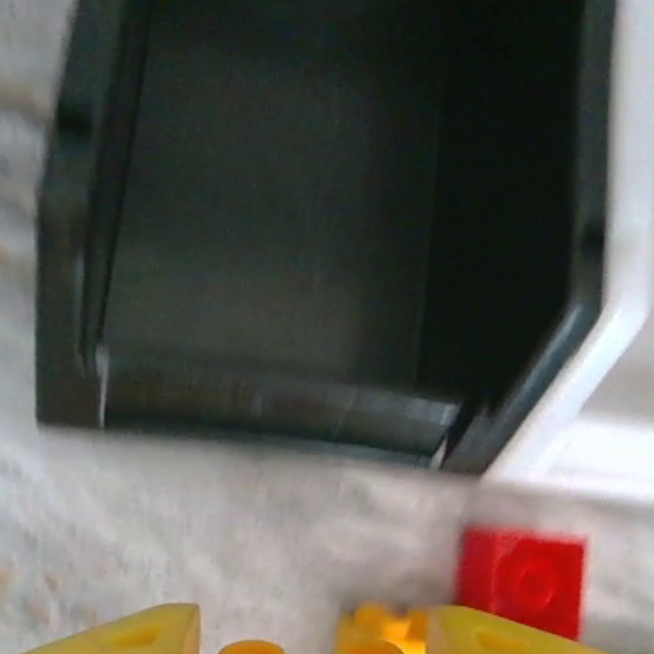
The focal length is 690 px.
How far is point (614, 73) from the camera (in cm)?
16.1
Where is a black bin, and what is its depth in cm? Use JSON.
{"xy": [323, 189], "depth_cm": 22.1}
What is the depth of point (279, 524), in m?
0.21
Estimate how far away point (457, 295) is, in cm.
20.4
